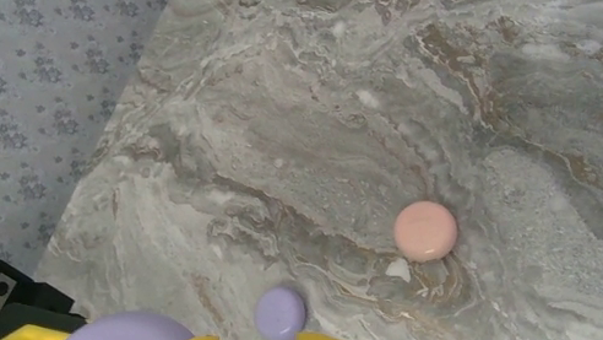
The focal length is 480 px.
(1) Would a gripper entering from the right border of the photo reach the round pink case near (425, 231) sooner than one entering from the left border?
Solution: yes
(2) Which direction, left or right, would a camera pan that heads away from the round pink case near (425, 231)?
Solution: left
